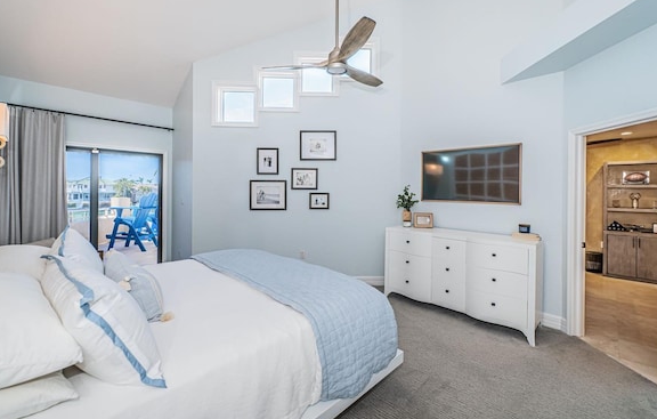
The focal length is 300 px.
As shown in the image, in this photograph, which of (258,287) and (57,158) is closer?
(258,287)

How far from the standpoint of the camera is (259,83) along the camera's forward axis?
13.6 feet

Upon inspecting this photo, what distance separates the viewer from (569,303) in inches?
108

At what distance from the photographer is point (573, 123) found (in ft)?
8.79

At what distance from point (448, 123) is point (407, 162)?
72 cm

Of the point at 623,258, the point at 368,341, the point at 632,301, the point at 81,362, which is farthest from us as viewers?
the point at 623,258

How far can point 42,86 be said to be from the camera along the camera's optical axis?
12.4ft

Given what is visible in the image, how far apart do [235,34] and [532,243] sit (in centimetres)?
413

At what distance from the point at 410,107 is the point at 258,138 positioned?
211 cm

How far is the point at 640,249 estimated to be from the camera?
4.36 meters

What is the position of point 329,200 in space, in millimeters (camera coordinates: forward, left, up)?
(4247, -19, 131)

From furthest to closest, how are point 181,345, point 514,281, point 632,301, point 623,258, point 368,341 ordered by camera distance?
1. point 623,258
2. point 632,301
3. point 514,281
4. point 368,341
5. point 181,345

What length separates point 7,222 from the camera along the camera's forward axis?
11.1 ft

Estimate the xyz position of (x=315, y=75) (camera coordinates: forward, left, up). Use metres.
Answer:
(4.21, 0.17, 1.87)

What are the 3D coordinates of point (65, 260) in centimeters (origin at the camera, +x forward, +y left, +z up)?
(136, 114, -22)

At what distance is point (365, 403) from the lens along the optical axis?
6.11 feet

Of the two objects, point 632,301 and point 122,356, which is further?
point 632,301

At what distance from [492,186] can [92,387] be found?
3536 millimetres

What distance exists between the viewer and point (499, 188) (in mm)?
3231

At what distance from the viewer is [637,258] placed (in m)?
4.37

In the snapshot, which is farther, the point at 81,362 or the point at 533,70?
the point at 533,70

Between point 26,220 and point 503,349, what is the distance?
16.6 feet

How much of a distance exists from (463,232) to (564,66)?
1809 millimetres
